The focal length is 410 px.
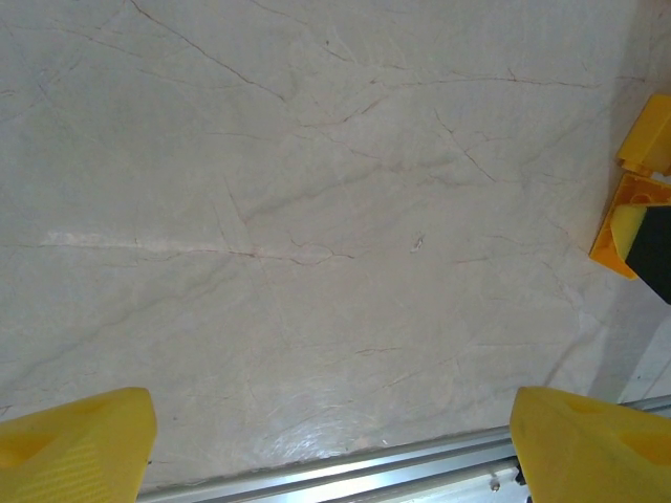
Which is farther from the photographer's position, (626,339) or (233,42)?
(626,339)

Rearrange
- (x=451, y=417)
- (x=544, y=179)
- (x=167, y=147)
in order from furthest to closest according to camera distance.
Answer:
1. (x=451, y=417)
2. (x=544, y=179)
3. (x=167, y=147)

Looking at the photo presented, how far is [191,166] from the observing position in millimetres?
154

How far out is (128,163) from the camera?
0.145 m

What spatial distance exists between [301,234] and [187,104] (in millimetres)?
72

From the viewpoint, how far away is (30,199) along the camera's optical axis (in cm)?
13.8

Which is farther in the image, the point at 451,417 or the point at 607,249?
the point at 451,417

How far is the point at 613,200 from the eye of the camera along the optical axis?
0.869ft

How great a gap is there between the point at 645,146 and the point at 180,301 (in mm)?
268

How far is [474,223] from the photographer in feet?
0.751

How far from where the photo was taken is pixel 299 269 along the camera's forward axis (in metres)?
0.196

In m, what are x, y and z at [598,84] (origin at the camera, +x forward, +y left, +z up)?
(0.217, -0.143, 0.090)

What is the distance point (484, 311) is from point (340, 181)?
0.492 feet

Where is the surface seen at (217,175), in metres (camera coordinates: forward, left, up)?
(0.160, 0.044, 0.030)

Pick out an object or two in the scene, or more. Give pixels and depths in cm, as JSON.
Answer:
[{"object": "aluminium rail", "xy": [346, 477], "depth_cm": 30.2}]

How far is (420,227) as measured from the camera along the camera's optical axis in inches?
8.44

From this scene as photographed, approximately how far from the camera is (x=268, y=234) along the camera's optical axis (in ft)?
0.593

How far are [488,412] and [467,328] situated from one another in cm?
11.5
